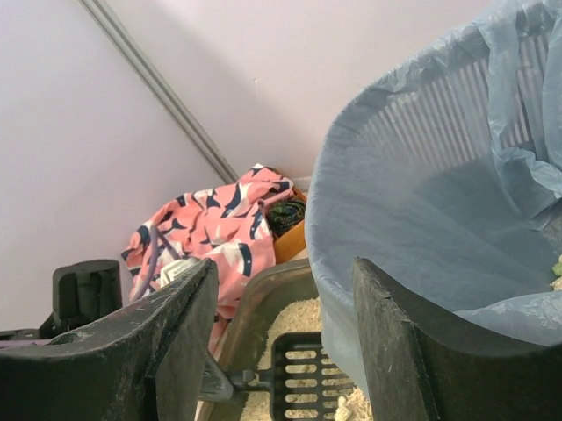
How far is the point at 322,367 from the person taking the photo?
0.42 m

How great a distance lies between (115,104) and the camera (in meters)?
0.82

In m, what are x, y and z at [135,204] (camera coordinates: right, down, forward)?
(-0.321, -0.013, 0.855)

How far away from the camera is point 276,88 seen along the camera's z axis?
716mm

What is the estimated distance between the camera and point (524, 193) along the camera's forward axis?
1.028ft

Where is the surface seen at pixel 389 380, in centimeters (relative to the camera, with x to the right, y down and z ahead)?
(2.8, 4.3, 9.5)

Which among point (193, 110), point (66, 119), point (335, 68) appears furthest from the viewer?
point (193, 110)

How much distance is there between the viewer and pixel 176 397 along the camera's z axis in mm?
96

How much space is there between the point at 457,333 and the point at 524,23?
0.28 m

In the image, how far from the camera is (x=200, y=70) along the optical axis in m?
0.79

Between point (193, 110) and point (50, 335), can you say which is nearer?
point (50, 335)

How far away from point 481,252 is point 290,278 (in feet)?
0.93

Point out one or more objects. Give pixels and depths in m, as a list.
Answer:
- bag-lined bin (451, 175): 0.312 m
- scoop (302, 377): 0.414 m

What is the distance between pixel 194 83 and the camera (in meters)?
0.83

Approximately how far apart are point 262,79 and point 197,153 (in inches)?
12.46

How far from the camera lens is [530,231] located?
0.32m

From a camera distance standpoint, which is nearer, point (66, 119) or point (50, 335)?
point (50, 335)

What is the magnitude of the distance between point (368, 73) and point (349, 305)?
508mm
